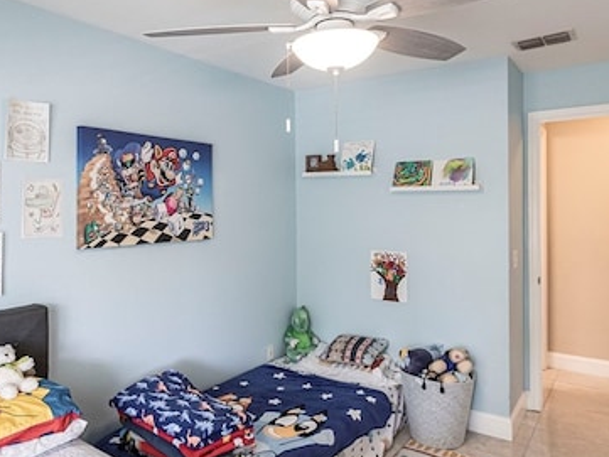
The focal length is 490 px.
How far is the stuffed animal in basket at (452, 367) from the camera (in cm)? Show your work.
Opposite edges: (425, 370), (473, 370)
Physical size ≈ 30.4 cm
Size in pixels = 473 − 425 = 48 px
Depth = focal length × physical size ÷ size in pixels = 490 × 30.4 ÷ 48 = 310.3 cm
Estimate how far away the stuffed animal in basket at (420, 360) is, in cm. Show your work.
Opposite edges: (398, 357), (443, 353)
Physical size ≈ 28.5 cm
Size in pixels = √((443 − 398)² + (357 − 353)²) = 45 px
Depth = focal length × physical size ÷ size in pixels = 490 × 28.5 ÷ 45 = 310.3 cm
